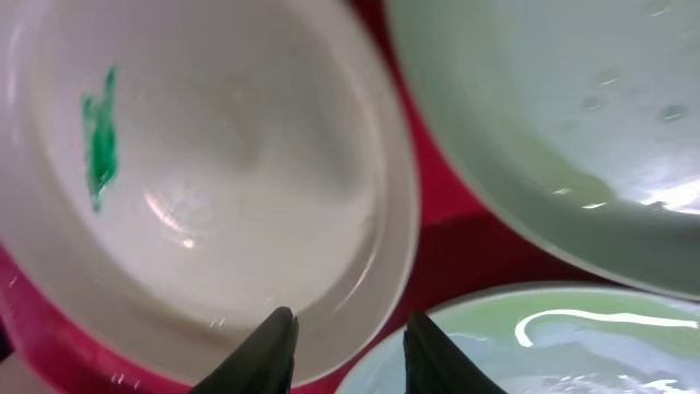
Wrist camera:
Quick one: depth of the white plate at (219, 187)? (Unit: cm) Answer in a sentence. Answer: The range from the camera to the white plate at (219, 187) is 14.8 cm.
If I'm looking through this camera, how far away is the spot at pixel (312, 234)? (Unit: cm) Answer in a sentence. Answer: Looking through the camera, the spot at pixel (312, 234) is about 14.5 cm away.
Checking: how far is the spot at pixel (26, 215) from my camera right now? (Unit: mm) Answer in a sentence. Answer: The spot at pixel (26, 215) lies at roughly 174 mm from the camera.
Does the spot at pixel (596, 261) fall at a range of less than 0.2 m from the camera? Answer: yes
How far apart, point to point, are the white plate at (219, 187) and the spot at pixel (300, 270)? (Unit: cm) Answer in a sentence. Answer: The white plate at (219, 187) and the spot at pixel (300, 270) are 4.9 cm apart.
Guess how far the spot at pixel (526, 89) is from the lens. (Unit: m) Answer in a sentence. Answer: The z-distance from the camera to the spot at pixel (526, 89) is 0.103 m.
